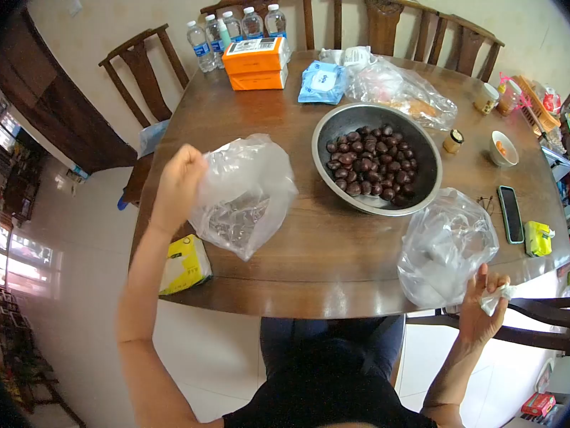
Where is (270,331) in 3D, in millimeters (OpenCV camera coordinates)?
(-42, 319, 533)

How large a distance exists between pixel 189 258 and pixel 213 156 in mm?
204

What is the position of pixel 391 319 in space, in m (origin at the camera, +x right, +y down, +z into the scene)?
(0.284, 0.285, 0.488)

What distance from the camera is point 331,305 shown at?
0.369 meters

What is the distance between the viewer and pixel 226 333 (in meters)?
0.927

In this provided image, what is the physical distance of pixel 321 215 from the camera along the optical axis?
0.432 meters

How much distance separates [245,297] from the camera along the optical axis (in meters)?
0.393

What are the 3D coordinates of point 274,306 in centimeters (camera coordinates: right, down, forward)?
(-1.9, 17.3, 38.5)

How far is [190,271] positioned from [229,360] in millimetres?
885

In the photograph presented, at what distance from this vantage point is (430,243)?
333 millimetres

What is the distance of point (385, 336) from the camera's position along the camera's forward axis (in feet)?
1.535

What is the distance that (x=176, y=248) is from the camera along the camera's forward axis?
38.2 cm

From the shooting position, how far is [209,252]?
0.423 metres

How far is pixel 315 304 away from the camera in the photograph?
0.372 m
